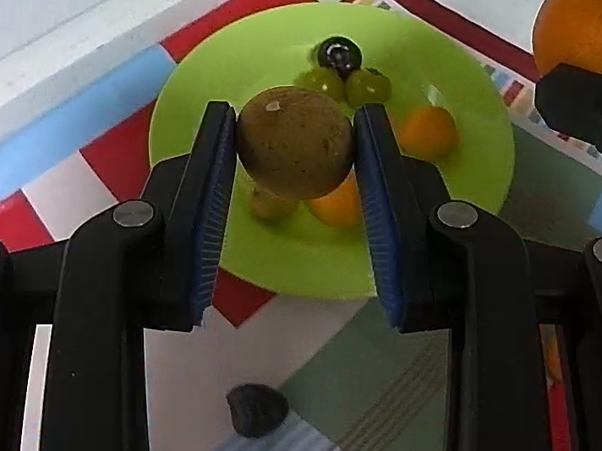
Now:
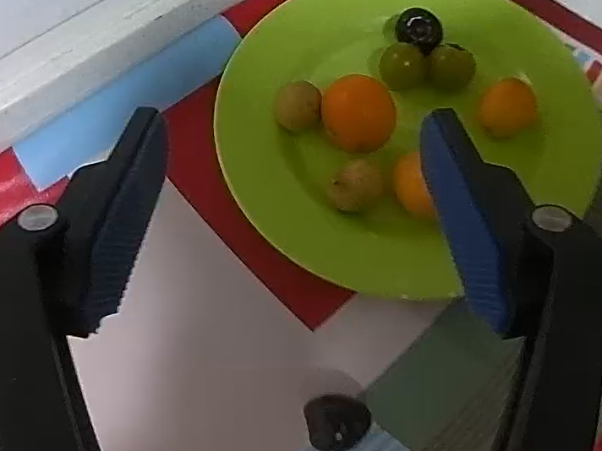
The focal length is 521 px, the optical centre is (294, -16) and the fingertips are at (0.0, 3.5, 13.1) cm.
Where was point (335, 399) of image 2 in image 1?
[255, 387]
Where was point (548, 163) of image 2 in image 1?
[461, 179]
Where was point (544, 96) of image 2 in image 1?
[461, 118]
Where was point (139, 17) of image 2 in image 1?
[84, 45]
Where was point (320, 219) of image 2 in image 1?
[245, 227]
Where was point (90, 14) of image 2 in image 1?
[40, 43]
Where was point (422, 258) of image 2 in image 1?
[340, 262]
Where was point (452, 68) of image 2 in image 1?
[368, 91]
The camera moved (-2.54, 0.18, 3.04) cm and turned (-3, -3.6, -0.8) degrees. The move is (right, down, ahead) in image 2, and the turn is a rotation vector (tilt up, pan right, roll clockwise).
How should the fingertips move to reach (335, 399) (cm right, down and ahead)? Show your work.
In image 1: (255, 387)
Lens distortion: too large to triangulate
Depth by eye ≈ 16.3 cm
Right of the camera ≈ 1.7 cm
Down from the camera ≈ 17.1 cm
From the fingertips = (right, down, depth) - fingertips = (1.7, 17.1, 16.3) - (0.0, 3.5, 13.1) = (1.7, 13.6, 3.2) cm
If I closed now, would that point be between the fingertips? no
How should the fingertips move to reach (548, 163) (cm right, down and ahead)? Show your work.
In image 1: (461, 179)
Lens distortion: too large to triangulate
Depth by eye ≈ 25.0 cm
Right of the camera ≈ 14.0 cm
Down from the camera ≈ 9.9 cm
From the fingertips = (right, down, depth) - fingertips = (14.0, 9.9, 25.0) - (0.0, 3.5, 13.1) = (14.0, 6.4, 11.9) cm
If I closed now, would that point be between the fingertips? no
